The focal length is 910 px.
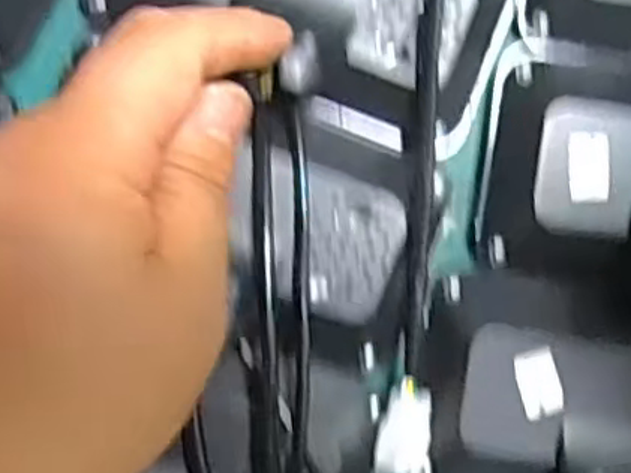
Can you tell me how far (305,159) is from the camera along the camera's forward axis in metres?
0.34

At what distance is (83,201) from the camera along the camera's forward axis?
18.8 centimetres

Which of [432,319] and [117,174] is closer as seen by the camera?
[117,174]

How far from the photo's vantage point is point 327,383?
361 millimetres

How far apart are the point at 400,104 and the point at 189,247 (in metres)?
0.16

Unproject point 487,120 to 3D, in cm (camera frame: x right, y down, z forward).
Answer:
(7.1, -4.8, 36.8)

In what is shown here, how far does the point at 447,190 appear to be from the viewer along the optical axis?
0.37m

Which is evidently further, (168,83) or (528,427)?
(528,427)

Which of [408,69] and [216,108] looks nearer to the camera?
[216,108]

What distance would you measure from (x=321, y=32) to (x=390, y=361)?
0.438 ft

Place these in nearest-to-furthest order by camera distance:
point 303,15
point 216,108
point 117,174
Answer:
point 117,174, point 216,108, point 303,15

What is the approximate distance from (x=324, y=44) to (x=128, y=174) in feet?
0.54

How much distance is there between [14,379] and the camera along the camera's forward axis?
0.596 feet

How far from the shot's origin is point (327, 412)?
360mm

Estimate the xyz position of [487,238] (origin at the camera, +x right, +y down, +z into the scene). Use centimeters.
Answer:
(7.1, 0.1, 37.0)

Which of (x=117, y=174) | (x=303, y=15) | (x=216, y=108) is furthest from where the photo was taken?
(x=303, y=15)

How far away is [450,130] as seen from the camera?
362 mm

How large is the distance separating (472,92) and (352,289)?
0.09m

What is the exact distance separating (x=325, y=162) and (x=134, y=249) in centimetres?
16.1

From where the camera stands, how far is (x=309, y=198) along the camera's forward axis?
1.136ft

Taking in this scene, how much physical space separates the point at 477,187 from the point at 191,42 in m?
0.19

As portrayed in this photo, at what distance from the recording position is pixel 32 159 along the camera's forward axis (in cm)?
19.2

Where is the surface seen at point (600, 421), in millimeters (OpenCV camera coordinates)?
(115, 75, 364)
